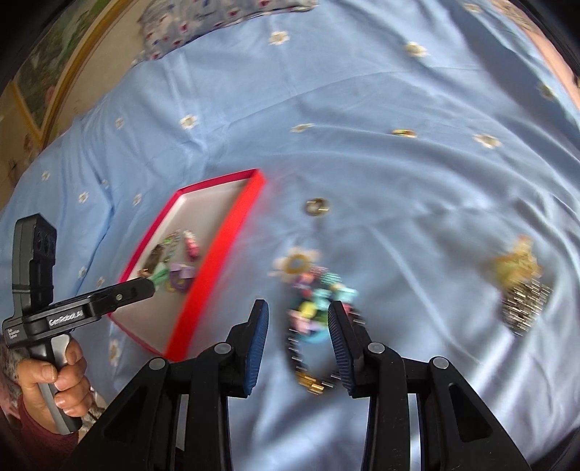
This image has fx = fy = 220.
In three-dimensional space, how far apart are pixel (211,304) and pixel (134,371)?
about 6.3 in

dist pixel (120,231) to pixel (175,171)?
about 10.6 in

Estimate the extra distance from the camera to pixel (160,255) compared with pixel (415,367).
about 9.0 in

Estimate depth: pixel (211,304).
about 8.7 in

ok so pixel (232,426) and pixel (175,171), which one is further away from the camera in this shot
pixel (175,171)

